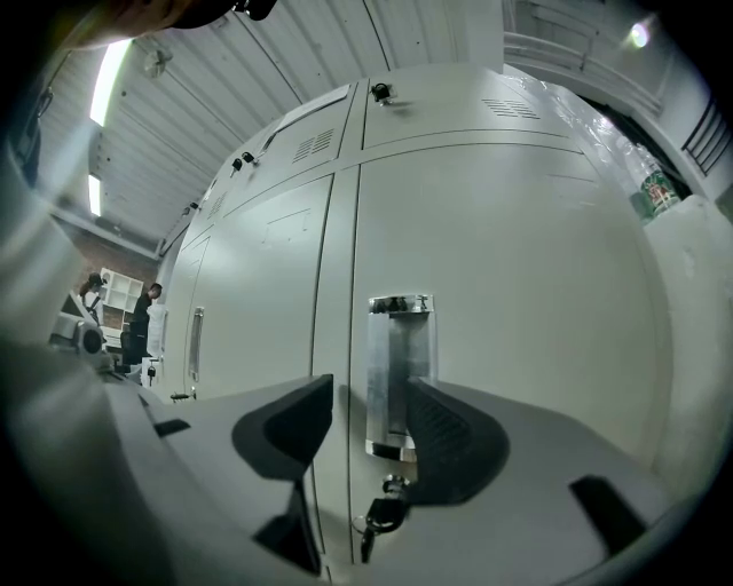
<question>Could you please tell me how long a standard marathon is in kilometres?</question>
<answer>About 42.2 kilometres</answer>
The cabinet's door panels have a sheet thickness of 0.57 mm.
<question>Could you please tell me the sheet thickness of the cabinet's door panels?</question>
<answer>0.57 mm</answer>
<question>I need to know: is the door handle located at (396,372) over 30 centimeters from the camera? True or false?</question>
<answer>false</answer>
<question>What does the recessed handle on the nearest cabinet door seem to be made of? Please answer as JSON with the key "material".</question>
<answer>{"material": "metal"}</answer>
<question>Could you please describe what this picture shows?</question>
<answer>A wide-angle view from a gripper shows its dark-tipped jaws in front of a pale cabinet with several doors, with people in the background of an indoor room.</answer>
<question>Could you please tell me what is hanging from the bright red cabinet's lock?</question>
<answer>The cabinet is actually a pale greyish-white, and keys are hanging from its lock.</answer>
